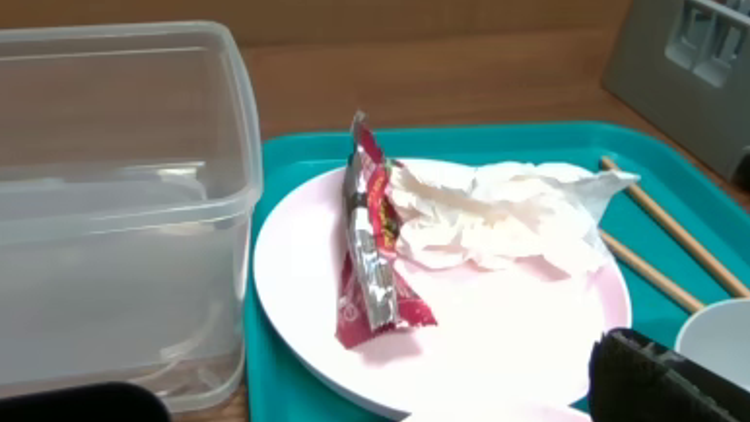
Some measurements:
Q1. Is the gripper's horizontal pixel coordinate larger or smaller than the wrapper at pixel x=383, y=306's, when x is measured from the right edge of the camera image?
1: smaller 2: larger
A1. 2

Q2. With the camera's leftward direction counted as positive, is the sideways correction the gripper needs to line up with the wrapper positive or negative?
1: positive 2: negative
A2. 2

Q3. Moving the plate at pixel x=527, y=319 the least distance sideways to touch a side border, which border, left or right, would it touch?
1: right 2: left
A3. 1

